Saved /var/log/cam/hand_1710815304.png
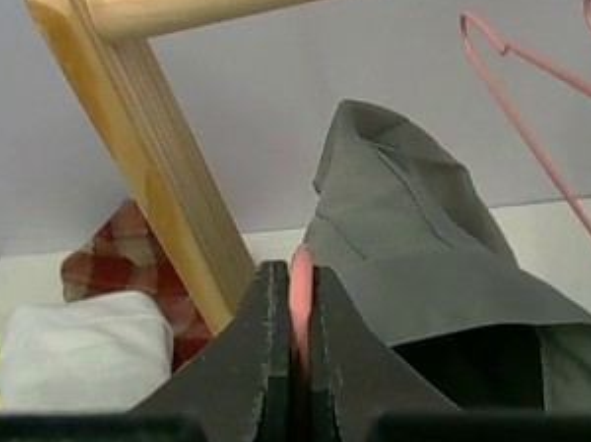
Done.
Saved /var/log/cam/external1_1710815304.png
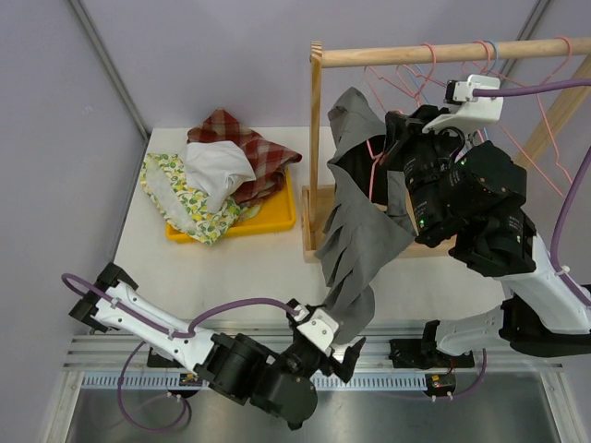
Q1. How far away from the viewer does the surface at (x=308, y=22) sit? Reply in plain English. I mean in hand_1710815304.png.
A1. The distance between the camera and the surface at (x=308, y=22) comes out to 74.1 cm.

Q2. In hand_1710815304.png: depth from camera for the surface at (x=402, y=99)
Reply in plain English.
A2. The surface at (x=402, y=99) is at a depth of 79.5 cm.

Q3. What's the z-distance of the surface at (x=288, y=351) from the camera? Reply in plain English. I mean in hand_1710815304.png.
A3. The surface at (x=288, y=351) is at a depth of 10.2 cm.

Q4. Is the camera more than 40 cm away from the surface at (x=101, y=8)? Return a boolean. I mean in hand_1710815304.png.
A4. false

